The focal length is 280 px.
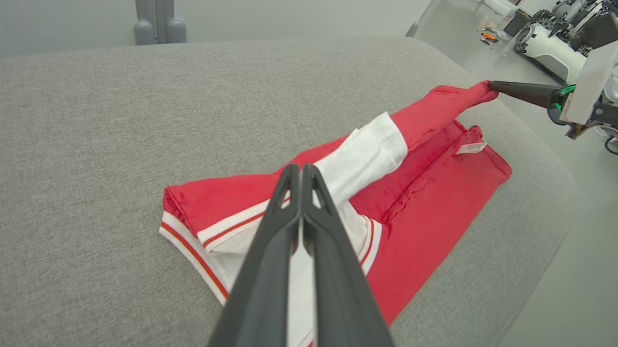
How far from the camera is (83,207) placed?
0.633ft

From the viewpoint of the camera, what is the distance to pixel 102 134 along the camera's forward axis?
0.751ft

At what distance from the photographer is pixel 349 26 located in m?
0.904

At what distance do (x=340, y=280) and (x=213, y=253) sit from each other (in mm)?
154

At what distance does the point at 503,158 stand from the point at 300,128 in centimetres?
31.6

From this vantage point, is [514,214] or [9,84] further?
[514,214]

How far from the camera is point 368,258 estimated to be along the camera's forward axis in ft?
0.819

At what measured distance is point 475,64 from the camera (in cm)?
181.2

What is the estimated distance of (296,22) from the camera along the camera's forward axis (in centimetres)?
77.5

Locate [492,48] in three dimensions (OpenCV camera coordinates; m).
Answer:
(1.399, -0.959, 2.101)

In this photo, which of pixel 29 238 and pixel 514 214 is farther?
pixel 514 214

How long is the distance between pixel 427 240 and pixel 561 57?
2524 mm

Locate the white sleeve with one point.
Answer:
(366,159)

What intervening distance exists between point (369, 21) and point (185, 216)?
3.192ft

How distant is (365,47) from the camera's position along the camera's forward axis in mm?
518

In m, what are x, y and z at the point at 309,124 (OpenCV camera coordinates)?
(0.001, -0.058, 0.324)

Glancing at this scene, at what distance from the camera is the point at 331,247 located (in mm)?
73

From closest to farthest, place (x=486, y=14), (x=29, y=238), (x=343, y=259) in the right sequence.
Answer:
1. (x=343, y=259)
2. (x=29, y=238)
3. (x=486, y=14)
